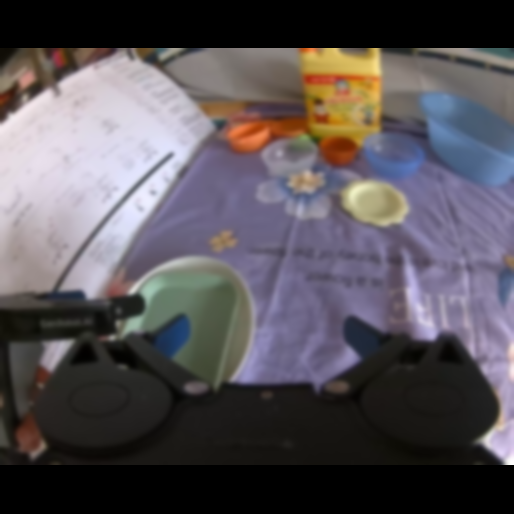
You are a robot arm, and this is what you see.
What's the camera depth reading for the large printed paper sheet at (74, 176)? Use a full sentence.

The large printed paper sheet at (74, 176) appears at a camera distance of 0.331 m.

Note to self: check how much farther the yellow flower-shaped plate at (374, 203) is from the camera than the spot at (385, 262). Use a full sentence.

Taking the spot at (385, 262) as the reference, the yellow flower-shaped plate at (374, 203) is farther away by 0.058 m.

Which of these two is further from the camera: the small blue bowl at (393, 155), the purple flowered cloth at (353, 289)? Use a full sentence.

Comparing the purple flowered cloth at (353, 289) and the small blue bowl at (393, 155), the more distant object is the small blue bowl.

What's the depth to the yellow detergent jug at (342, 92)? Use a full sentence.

The yellow detergent jug at (342, 92) lies at roughly 0.334 m from the camera.

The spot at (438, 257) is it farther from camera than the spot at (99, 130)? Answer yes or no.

No

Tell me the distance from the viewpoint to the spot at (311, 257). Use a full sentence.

The distance between the lens and the spot at (311, 257) is 0.271 m.

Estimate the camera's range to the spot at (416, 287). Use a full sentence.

The spot at (416, 287) is at a depth of 0.218 m.

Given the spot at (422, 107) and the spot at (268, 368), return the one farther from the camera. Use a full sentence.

Depth comparison of the spot at (422, 107) and the spot at (268, 368): the farther is the spot at (422, 107).

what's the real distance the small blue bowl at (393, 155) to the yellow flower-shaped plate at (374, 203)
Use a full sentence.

The small blue bowl at (393, 155) and the yellow flower-shaped plate at (374, 203) sit about 0.148 m from each other.

